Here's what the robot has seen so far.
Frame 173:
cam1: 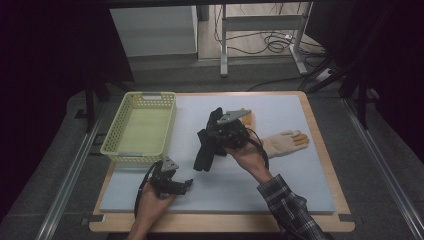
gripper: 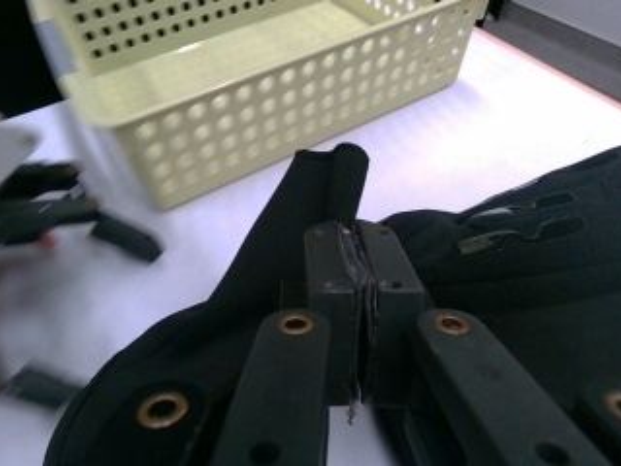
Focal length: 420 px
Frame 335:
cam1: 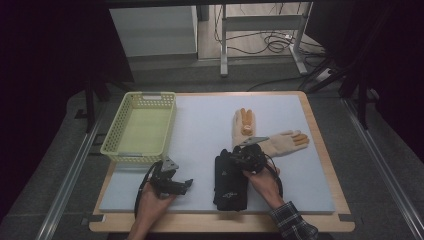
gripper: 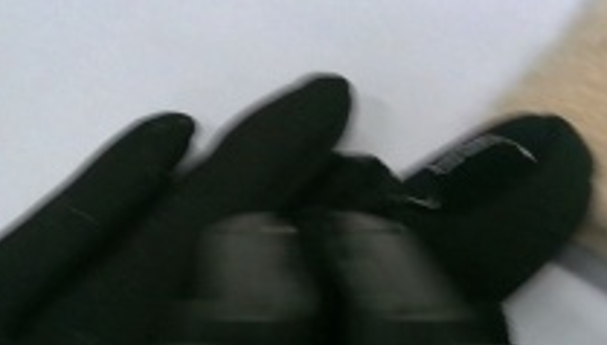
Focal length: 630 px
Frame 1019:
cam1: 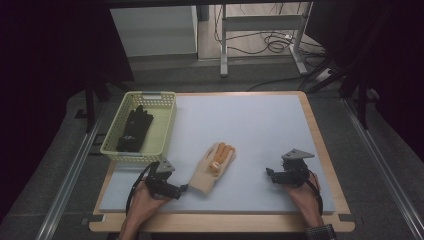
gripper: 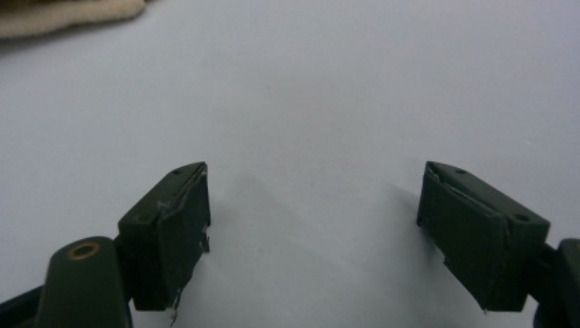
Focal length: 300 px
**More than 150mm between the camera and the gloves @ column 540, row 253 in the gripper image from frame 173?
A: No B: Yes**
B

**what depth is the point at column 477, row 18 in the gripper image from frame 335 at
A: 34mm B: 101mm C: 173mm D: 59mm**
C

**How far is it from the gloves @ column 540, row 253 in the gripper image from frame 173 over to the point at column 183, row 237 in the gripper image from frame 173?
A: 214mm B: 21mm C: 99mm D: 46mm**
A

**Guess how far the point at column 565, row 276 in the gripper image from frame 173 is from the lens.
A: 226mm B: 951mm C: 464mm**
A

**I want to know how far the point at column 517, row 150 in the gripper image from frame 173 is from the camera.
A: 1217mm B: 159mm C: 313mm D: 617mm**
C

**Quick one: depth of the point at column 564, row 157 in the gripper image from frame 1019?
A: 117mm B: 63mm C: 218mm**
A

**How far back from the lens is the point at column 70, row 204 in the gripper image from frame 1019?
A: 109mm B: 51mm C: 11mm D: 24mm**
A

